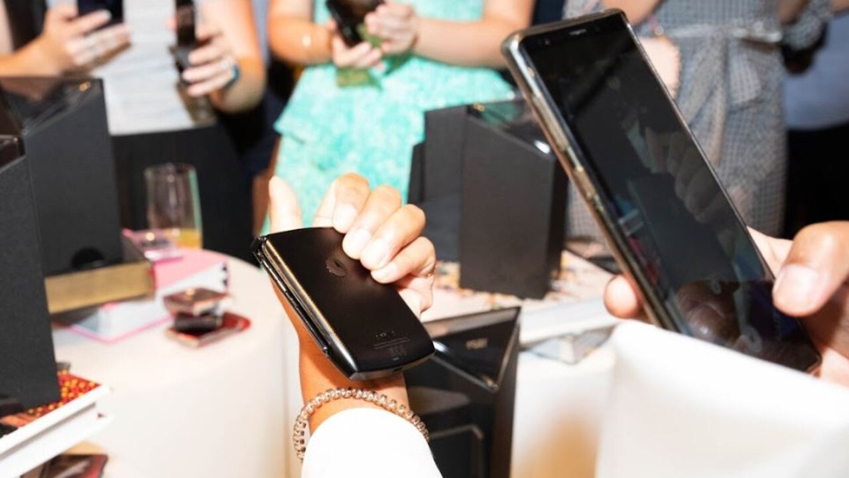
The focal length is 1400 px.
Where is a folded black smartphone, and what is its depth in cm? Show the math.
Position in the image: (344, 305)
Opposite edges: (269, 235), (412, 366)
Size in pixels = √((412 - 269)² + (366 - 235)²) = 194 px
Physical size ≈ 8.8 cm
Distance = focal length × physical size / size in pixels = 1400 × 8.8 / 194 = 63.5 cm
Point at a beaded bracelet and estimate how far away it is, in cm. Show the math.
Position in the image: (355, 396)
Opposite edges: (296, 421), (418, 416)
Size in pixels = √((418 - 296)² + (421 - 416)²) = 122 px
Physical size ≈ 5.5 cm
Distance = focal length × physical size / size in pixels = 1400 × 5.5 / 122 = 63.1 cm
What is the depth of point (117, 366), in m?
0.841
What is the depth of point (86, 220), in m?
0.875
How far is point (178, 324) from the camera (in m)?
0.879
